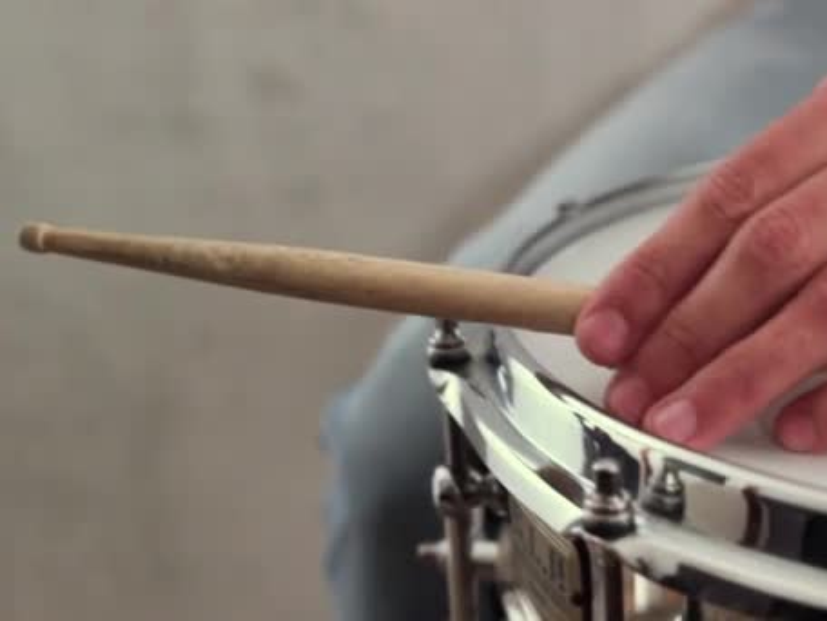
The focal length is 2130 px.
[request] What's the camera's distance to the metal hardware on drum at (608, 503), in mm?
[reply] 608mm
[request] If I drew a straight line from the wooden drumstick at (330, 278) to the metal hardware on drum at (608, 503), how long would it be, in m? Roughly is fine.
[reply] 0.12m
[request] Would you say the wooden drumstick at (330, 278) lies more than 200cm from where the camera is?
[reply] nope
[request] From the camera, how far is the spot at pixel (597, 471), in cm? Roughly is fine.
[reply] 61cm
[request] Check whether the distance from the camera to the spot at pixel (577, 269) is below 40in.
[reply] yep
